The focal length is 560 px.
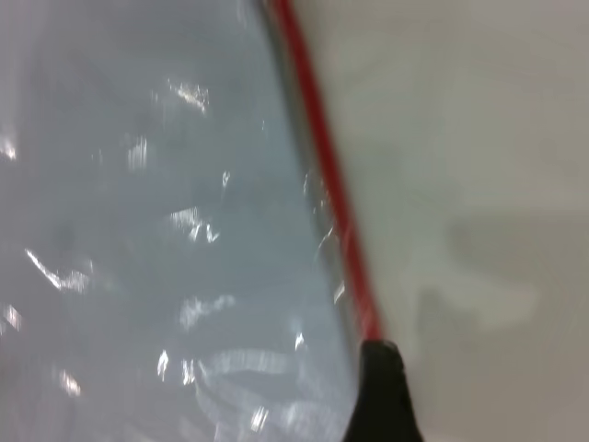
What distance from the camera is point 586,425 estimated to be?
24.9cm

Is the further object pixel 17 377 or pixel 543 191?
pixel 17 377

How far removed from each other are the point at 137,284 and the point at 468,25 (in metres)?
0.206

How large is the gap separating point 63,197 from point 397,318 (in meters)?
0.186

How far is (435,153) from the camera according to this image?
263 millimetres

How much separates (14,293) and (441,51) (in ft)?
0.832

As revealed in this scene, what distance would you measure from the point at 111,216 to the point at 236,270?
2.91 inches

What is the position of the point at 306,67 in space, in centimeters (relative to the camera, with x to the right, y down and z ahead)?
(0.8, -7.7, 27.5)

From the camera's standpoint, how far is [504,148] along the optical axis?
0.257 m

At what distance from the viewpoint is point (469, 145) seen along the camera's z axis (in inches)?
10.24

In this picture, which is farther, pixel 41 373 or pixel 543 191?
pixel 41 373

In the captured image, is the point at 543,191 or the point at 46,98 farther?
the point at 46,98

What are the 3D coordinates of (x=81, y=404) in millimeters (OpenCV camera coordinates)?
(-109, 94, 296)

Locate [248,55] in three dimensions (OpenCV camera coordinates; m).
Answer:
(-0.020, -0.085, 0.281)

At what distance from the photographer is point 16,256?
308 mm

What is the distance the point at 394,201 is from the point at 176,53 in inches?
5.29

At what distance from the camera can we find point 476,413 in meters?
0.259

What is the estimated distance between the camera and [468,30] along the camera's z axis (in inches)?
10.22

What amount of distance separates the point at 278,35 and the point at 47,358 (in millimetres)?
207

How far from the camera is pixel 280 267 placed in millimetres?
277

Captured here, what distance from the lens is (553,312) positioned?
25.3 cm
